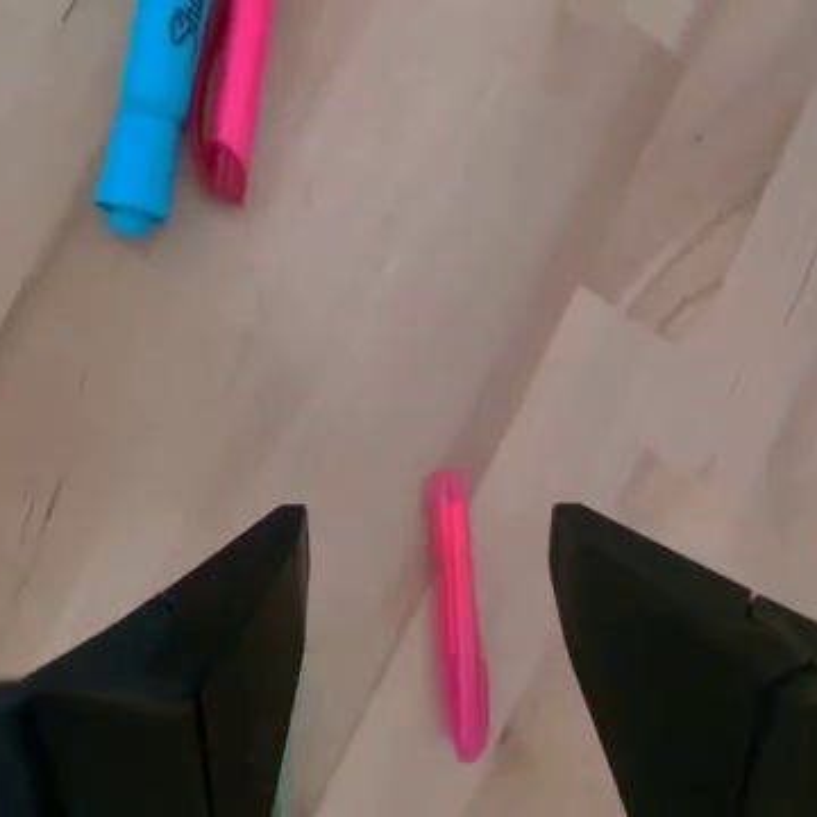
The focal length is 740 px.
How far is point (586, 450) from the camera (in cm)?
23.3
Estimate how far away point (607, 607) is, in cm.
8.6
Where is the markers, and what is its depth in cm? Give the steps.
Pixel: (457, 613)
Edge pixels: (445, 473), (471, 760)
Size in pixels = sqrt((471 - 445)**2 + (760 - 473)**2) = 288 px
Actual size ~ 9.0 cm
Distance from the camera = focal length * actual size / size in pixels = 740 * 9.0 / 288 = 23.1 cm
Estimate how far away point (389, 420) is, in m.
0.215
